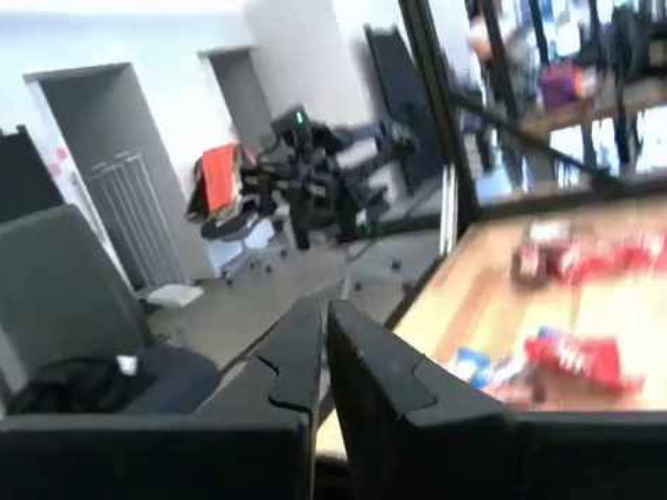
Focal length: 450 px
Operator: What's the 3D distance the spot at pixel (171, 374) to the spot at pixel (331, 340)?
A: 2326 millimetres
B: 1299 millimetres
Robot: B
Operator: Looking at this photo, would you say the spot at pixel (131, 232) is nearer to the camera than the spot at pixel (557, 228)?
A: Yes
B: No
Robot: B
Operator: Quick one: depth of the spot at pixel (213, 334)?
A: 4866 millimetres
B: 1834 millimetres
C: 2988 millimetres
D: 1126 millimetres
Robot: C
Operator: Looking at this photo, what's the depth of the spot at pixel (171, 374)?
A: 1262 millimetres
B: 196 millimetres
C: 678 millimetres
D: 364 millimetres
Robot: A
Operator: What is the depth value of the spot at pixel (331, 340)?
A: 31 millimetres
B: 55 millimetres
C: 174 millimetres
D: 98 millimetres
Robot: D
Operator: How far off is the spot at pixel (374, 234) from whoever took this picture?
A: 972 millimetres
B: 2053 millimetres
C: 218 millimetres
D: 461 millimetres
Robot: A
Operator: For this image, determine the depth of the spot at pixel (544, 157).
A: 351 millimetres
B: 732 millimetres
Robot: B
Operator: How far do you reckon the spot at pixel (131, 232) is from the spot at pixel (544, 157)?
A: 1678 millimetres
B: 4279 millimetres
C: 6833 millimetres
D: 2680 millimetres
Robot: B
